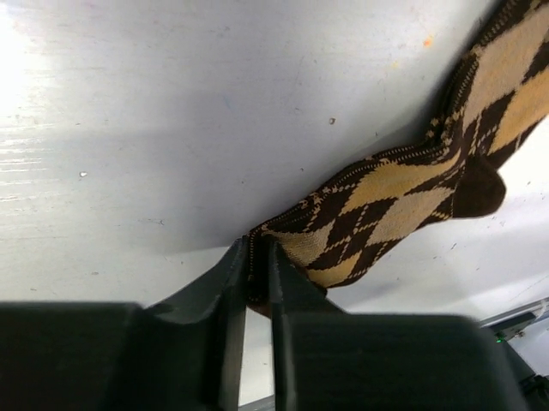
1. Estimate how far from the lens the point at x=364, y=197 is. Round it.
6 in
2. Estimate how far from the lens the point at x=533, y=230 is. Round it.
11 in
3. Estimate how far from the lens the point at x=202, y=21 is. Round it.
3 in
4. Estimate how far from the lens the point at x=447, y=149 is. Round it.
6 in
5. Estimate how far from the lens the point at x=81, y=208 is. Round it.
4 in
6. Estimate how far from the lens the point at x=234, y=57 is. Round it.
4 in
